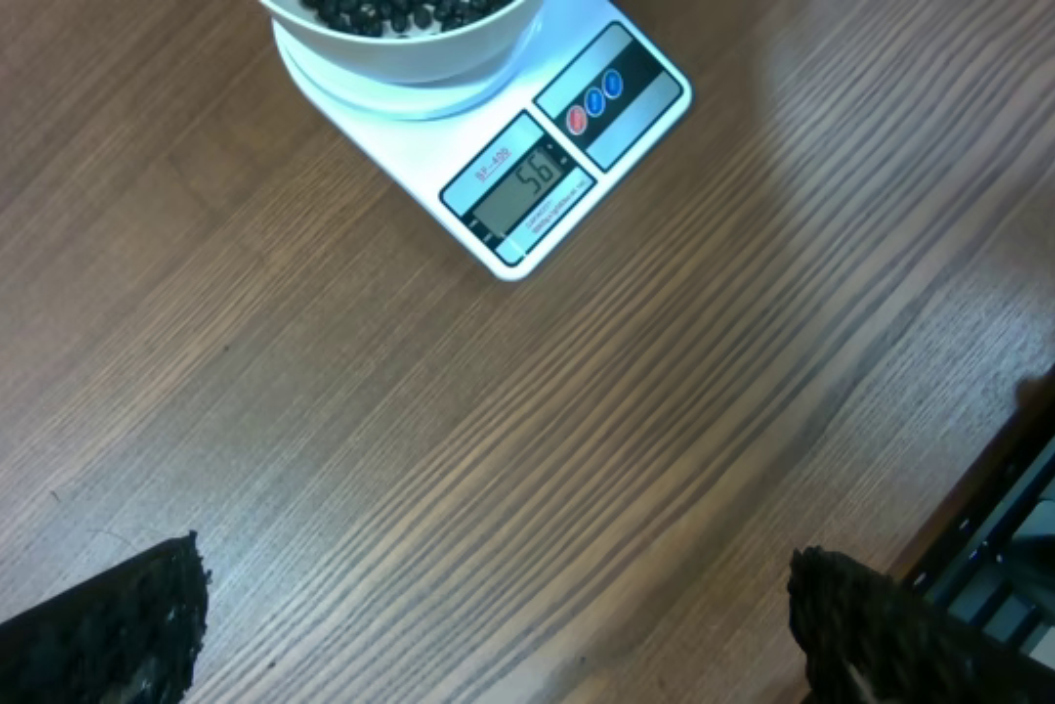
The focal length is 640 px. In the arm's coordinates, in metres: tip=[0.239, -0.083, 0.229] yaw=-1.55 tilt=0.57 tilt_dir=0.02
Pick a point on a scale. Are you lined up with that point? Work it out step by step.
Scale: pixel (508, 143)
Going straight down, the gripper lands at: (511, 470)
Error right in the image ≈ -0.003 m
Error up in the image ≈ 0.168 m
Image right, in the arm's axes = (cos(yaw), sin(yaw)) = (cos(-1.55), sin(-1.55)) = (0.021, -1.000)
Image up, in the arm's axes = (-sin(yaw), cos(yaw)) = (1.000, 0.021)
Move = error right * image right + error up * image up = -0.003 * (0.021, -1.000) + 0.168 * (1.000, 0.021) = (0.168, 0.007) m
Target = tip + move = (0.239, -0.083) + (0.168, 0.007) = (0.407, -0.076) m
Distance to move = sqrt(0.168^2 + 0.007^2) = 0.168 m
Lined up (within 0.02 m)? 0.168 >= 0.02, so no
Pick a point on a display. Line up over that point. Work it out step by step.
Display: pixel (536, 175)
Going straight down, the gripper lands at: (511, 470)
Error right in the image ≈ 0.012 m
Error up in the image ≈ 0.153 m
Image right, in the arm's axes = (cos(yaw), sin(yaw)) = (cos(-1.55), sin(-1.55)) = (0.021, -1.000)
Image up, in the arm's axes = (-sin(yaw), cos(yaw)) = (1.000, 0.021)
Move = error right * image right + error up * image up = 0.012 * (0.021, -1.000) + 0.153 * (1.000, 0.021) = (0.153, -0.009) m
Target = tip + move = (0.239, -0.083) + (0.153, -0.009) = (0.392, -0.092) m
Distance to move = sqrt(0.153^2 + (-0.009)^2) = 0.153 m
Lined up already (within 0.02 m)? 0.153 >= 0.02, so no
